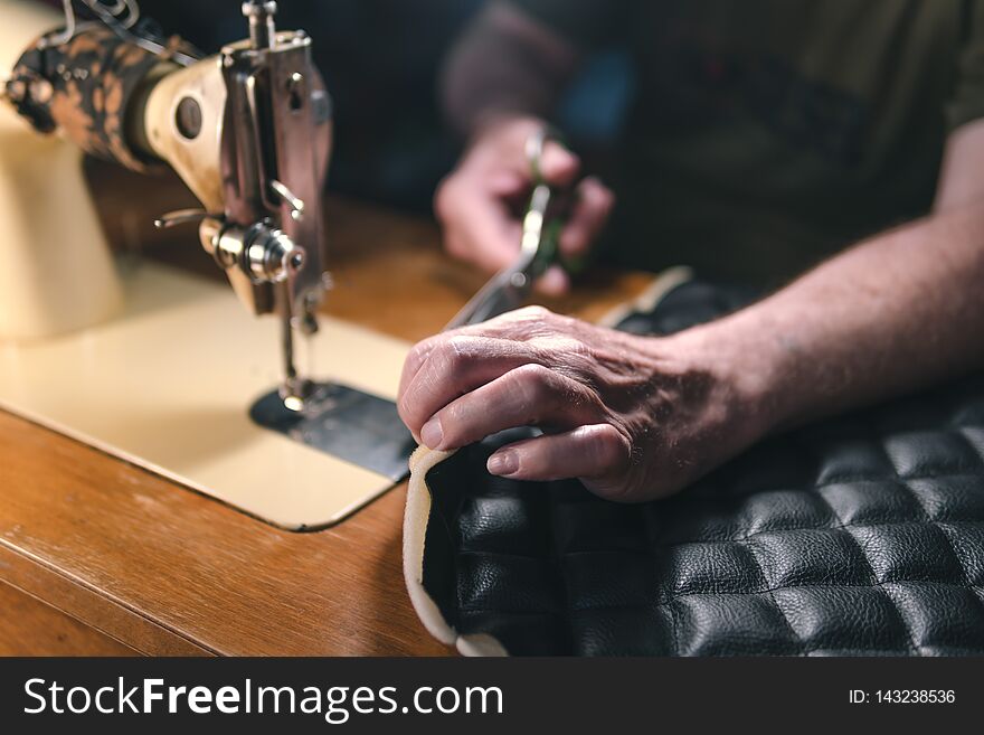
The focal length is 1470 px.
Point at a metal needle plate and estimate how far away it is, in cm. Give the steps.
Location: (343, 427)
Edge pixels: (256, 403), (415, 448)
Size in the image = sqrt((415 - 256)**2 + (448 - 403)**2) = 165 px
Real size ~ 9.6 cm
Depth = focal length * real size / size in the image = 1470 * 9.6 / 165 = 85.5 cm
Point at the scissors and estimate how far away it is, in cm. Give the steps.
Location: (530, 246)
Edge pixels: (490, 318), (552, 137)
Size in the image = sqrt((552 - 490)**2 + (318 - 137)**2) = 191 px
Real size ~ 13.2 cm
Depth = focal length * real size / size in the image = 1470 * 13.2 / 191 = 101.6 cm
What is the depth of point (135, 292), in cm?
102.6
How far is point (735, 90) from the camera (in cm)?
129.4
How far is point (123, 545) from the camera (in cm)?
74.4
